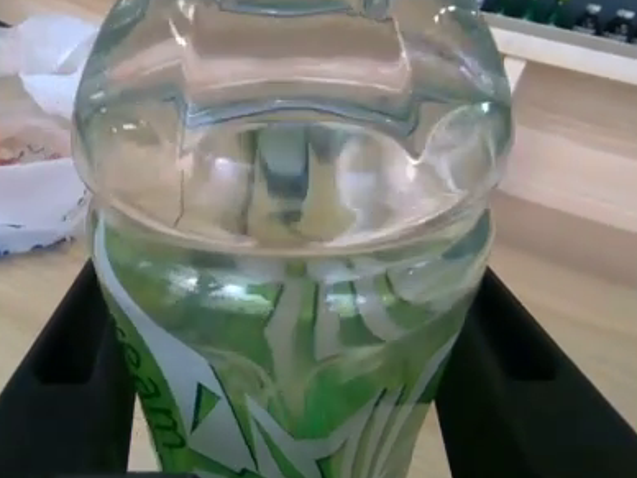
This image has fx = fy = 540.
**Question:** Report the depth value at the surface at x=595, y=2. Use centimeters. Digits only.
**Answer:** 189.7

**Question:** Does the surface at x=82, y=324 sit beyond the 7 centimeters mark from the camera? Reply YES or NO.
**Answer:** YES

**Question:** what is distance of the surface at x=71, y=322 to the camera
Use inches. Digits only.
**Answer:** 3.4

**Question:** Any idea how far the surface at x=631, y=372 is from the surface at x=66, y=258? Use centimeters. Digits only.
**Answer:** 41.1

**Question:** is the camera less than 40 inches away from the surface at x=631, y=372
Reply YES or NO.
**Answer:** YES

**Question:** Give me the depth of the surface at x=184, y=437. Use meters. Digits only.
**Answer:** 0.087

